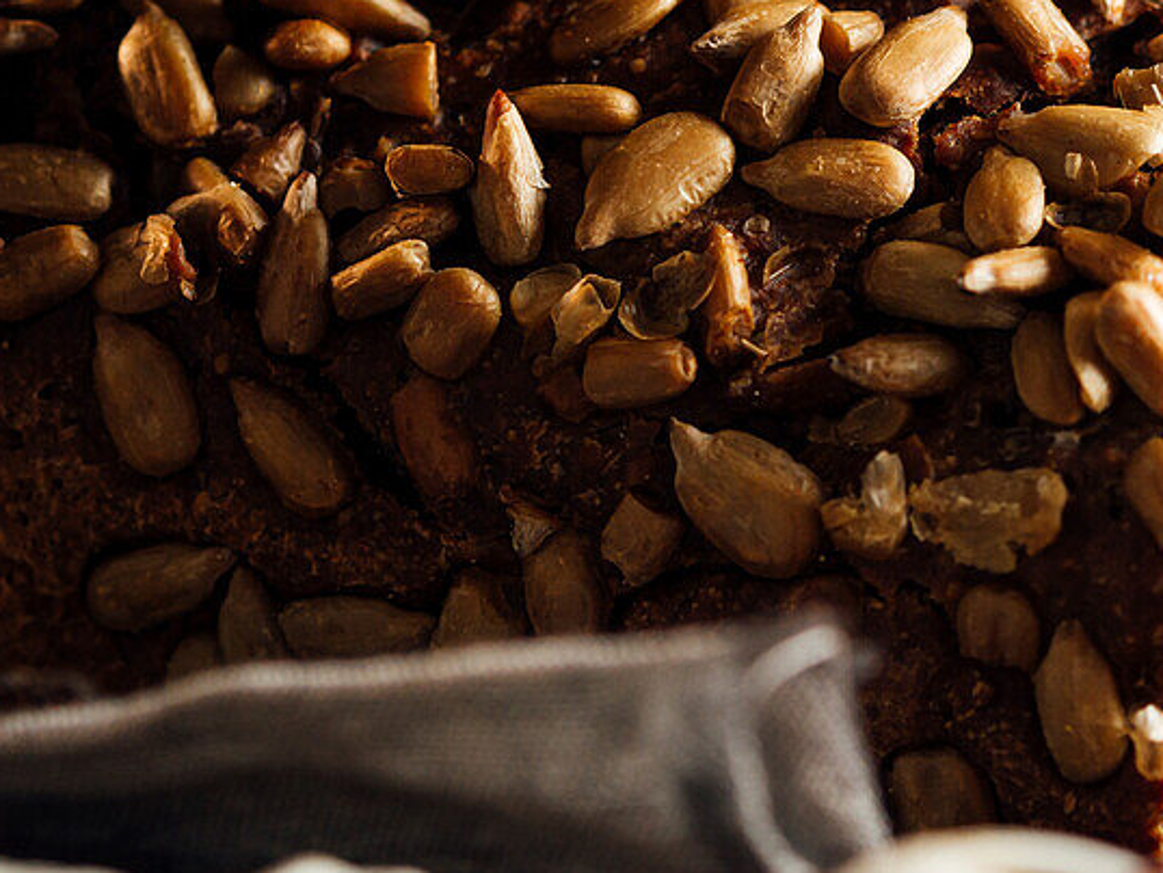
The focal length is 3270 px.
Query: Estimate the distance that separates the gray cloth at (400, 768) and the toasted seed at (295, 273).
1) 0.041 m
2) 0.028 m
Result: 1)
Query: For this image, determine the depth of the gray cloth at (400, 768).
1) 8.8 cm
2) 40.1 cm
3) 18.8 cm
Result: 3)
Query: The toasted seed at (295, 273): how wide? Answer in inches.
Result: 0.2 in
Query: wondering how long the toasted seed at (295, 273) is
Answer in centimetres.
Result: 1.2 cm
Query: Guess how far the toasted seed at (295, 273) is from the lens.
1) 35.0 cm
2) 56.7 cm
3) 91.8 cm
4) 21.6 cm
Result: 4)
